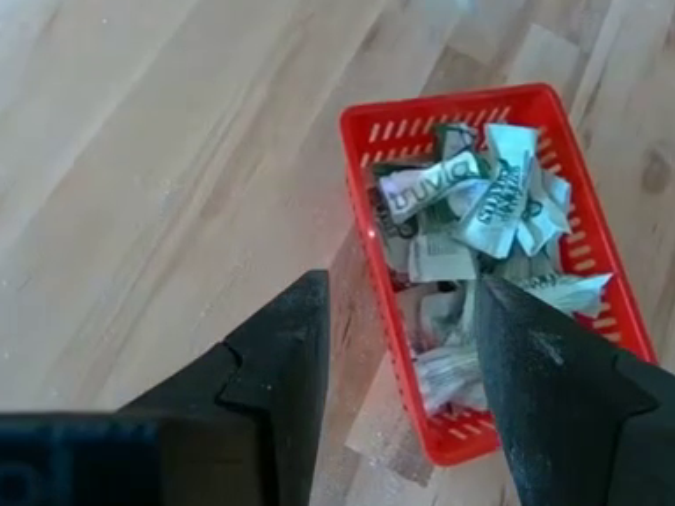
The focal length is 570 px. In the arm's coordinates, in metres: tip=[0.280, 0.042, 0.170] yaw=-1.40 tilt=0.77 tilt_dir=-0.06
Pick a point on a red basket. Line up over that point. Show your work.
Red basket: pixel (387, 129)
Going straight down, the gripper lands at: (303, 385)
Offset right in the image ~ 0.030 m
Offset up in the image ~ 0.113 m
Image right, in the arm's axes = (cos(yaw), sin(yaw)) = (cos(-1.40), sin(-1.40)) = (0.170, -0.985)
Image up, in the arm's axes = (-sin(yaw), cos(yaw)) = (0.985, 0.170)
Move = offset right * image right + offset up * image up = 0.030 * (0.170, -0.985) + 0.113 * (0.985, 0.170) = (0.116, -0.010) m
Goal = tip + move = (0.280, 0.042) + (0.116, -0.010) = (0.396, 0.032) m
Distance to move = sqrt(0.116**2 + (-0.010)**2) = 0.116 m
Lined up before moving (within 0.02 m)? 0.116 >= 0.02, so no
